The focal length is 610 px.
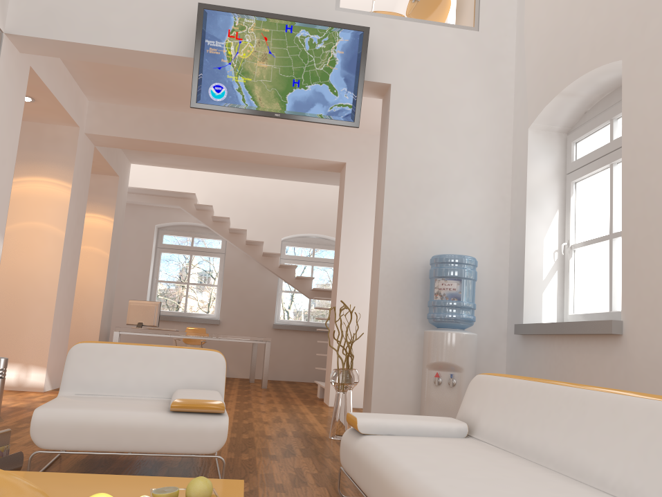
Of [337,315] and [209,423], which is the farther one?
[337,315]

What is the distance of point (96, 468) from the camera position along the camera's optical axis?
3.28 metres

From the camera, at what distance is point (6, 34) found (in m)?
4.93

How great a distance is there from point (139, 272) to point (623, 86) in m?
9.06

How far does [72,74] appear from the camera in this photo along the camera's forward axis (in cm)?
664

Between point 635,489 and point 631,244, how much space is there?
2134 mm

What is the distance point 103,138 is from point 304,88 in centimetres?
351

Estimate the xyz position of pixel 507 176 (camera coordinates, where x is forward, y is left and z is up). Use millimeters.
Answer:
(5329, -1538, 630)

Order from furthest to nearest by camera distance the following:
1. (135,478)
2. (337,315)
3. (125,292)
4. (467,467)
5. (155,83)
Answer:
(125,292), (337,315), (155,83), (135,478), (467,467)

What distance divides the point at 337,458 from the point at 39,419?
1.91 m

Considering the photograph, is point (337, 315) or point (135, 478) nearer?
point (135, 478)

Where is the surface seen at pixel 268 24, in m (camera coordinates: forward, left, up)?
(4.97, 0.50, 1.81)

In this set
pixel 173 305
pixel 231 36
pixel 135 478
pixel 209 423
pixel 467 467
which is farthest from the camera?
pixel 173 305

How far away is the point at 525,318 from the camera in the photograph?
485 centimetres

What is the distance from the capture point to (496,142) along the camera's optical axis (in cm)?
536

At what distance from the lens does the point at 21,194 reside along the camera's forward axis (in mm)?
6932

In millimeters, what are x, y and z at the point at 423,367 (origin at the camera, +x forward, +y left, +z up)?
(4725, -716, -922)

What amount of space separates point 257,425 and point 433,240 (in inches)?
86.3

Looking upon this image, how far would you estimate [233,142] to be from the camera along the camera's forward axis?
755cm

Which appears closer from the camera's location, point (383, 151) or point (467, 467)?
point (467, 467)

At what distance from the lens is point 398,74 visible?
5.32 meters

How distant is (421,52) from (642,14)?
207 cm

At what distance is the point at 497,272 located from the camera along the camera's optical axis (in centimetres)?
519
